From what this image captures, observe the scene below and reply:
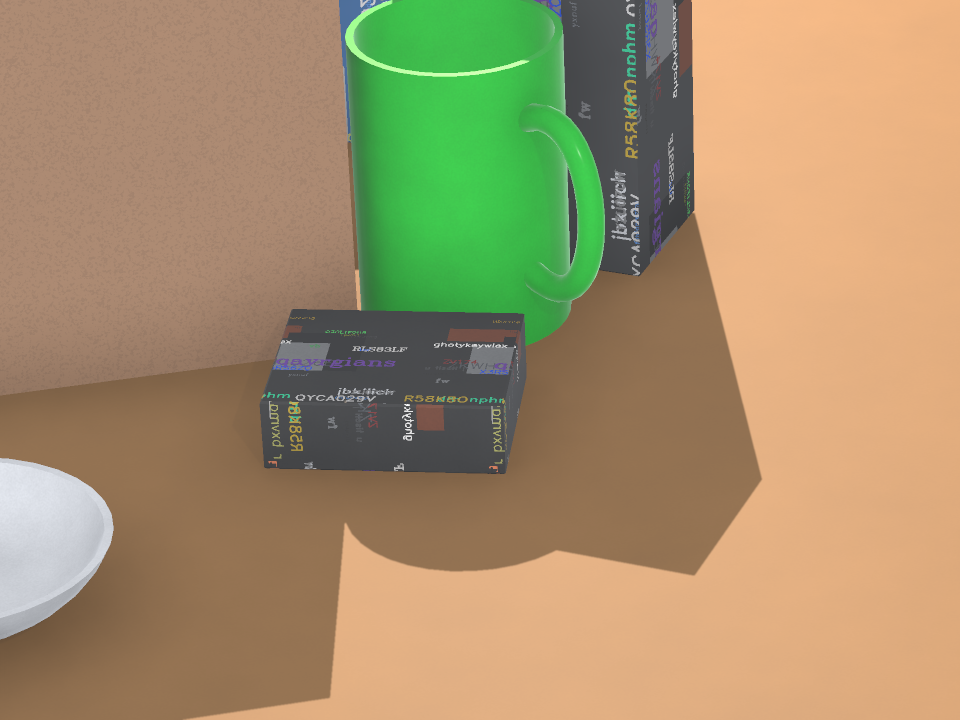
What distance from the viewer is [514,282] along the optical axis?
1.419 metres

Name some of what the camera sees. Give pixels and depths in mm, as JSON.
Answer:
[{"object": "mug", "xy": [468, 162], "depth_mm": 1391}]

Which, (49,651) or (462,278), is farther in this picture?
(462,278)

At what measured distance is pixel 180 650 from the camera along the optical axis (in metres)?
1.257

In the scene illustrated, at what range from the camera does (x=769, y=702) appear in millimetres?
1216

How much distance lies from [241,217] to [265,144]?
0.030m

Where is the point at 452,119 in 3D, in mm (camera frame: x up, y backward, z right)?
(86, -1383, -10)

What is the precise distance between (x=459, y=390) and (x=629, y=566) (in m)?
0.099

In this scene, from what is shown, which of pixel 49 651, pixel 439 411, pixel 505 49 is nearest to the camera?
pixel 49 651

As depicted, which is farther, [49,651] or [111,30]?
[111,30]

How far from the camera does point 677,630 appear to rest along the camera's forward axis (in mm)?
1256

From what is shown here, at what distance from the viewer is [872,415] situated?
137.7 cm

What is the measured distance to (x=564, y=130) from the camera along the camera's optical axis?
137.6cm

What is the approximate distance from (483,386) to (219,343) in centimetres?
12.3

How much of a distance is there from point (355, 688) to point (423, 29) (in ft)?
1.032

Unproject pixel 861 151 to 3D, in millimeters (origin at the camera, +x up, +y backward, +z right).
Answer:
(85, -1572, 156)

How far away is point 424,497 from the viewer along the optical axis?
1.338 m

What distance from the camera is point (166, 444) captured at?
1.378 meters
